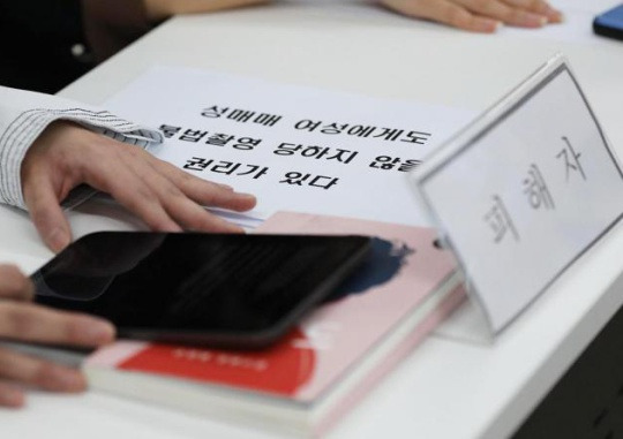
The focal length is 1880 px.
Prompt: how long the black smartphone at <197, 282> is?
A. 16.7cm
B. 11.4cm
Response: A

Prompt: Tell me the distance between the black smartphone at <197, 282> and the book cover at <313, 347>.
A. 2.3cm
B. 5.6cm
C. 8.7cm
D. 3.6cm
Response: C

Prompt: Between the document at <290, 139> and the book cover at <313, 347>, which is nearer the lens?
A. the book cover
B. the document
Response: A

